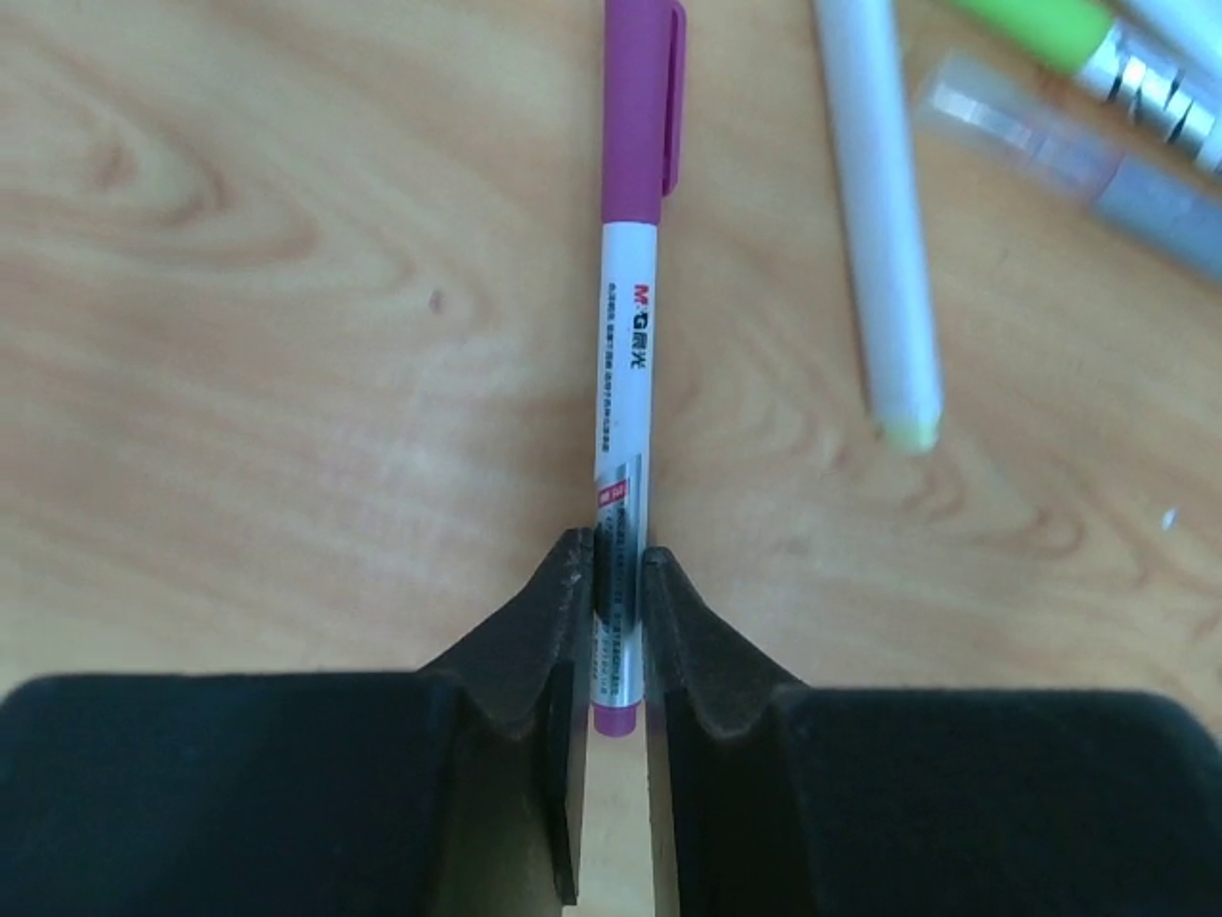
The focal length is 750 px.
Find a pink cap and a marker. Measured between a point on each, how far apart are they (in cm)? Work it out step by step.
Pink cap: at (646, 182), depth ≈ 12.9 cm
Marker: at (860, 39), depth ≈ 13.1 cm
Offset in the image plane ≈ 4.6 cm
Depth offset = 13.1 - 12.9 = 0.2 cm
Total distance = √(offset in the image plane² + depth offset²) = √(4.6² + 0.2²) = 4.6 cm
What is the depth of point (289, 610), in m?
0.151
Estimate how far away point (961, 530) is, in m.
0.157
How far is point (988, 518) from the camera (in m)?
0.157
